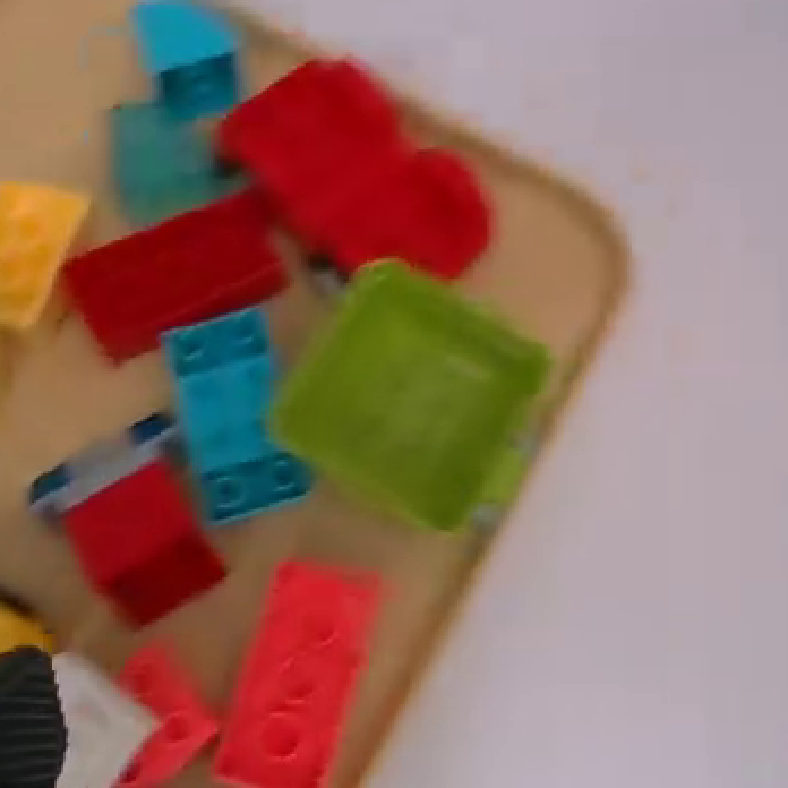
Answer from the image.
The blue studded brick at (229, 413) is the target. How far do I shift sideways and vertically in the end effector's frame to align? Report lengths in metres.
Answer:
Left by 0.064 m / down by 0.061 m
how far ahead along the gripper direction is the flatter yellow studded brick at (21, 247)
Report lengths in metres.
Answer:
0.210 m
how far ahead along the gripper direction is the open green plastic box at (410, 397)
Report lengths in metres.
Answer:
0.175 m
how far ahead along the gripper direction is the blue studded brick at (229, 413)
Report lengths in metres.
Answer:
0.173 m
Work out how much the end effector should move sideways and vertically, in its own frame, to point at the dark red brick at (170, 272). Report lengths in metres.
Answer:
Left by 0.086 m / down by 0.025 m
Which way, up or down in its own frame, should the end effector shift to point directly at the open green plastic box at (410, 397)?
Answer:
Down
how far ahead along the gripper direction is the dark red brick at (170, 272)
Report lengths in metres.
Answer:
0.202 m
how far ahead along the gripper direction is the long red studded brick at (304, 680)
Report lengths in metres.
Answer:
0.122 m
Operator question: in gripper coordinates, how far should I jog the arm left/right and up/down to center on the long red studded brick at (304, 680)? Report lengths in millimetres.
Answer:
Left by 38 mm / down by 123 mm
